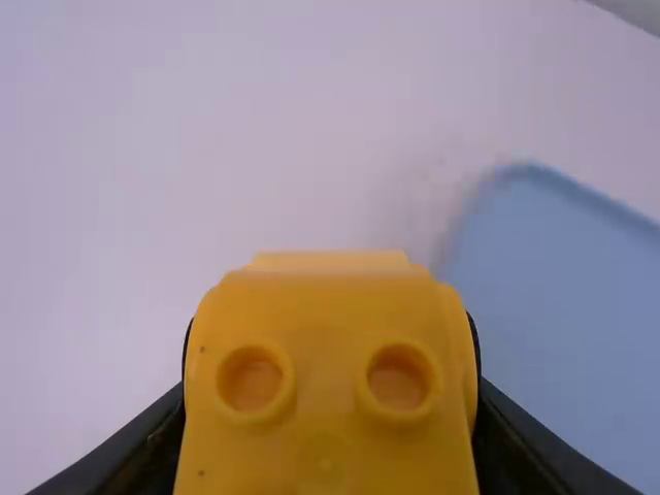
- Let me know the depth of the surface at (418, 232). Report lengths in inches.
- 8.3 inches
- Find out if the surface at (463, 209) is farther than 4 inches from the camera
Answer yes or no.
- yes
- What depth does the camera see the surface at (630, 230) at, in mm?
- 223 millimeters
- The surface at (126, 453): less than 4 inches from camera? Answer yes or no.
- yes
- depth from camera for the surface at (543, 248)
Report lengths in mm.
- 213 millimeters
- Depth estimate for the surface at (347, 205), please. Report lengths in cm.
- 20.9 centimeters
